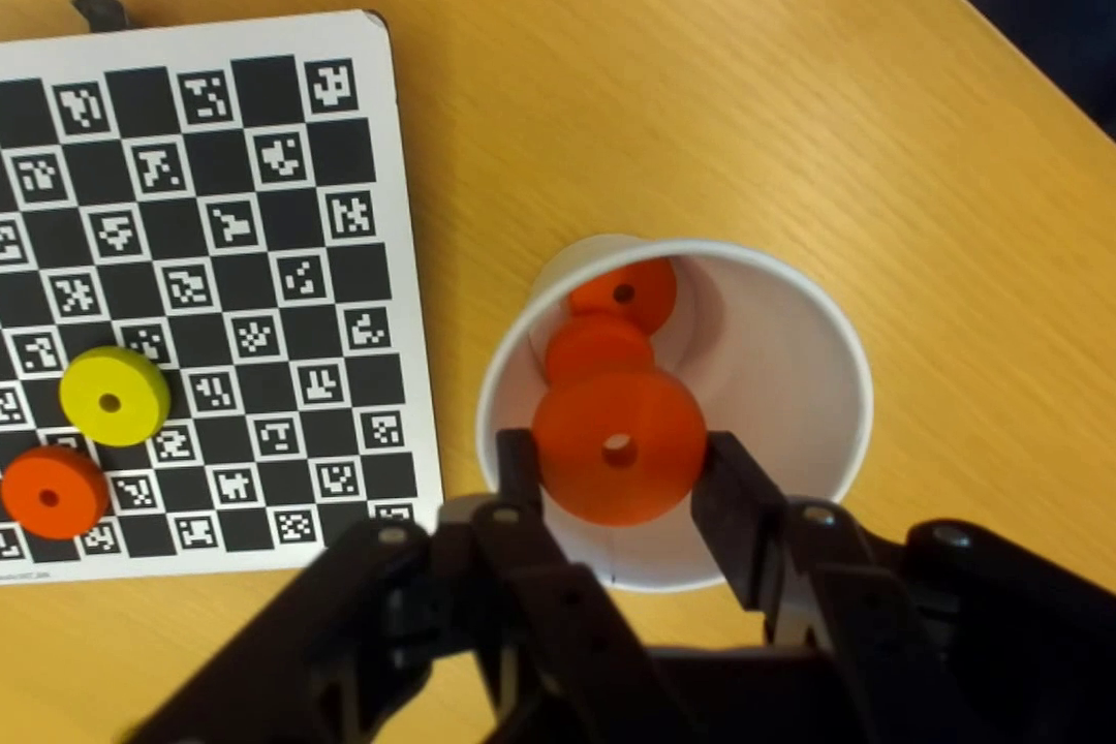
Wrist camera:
### Jaw opening for the orange disc at (55, 476) (millimetres)? Answer in JSON.
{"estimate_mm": 37}

### depth from camera for the orange disc at (55, 476)
Report lengths in millimetres. Answer in JSON.
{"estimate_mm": 281}

### How far apart are the yellow disc at (117, 376) and the orange disc at (55, 476) in real space, point to point (millimetres)? Answer in JSON.
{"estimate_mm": 51}

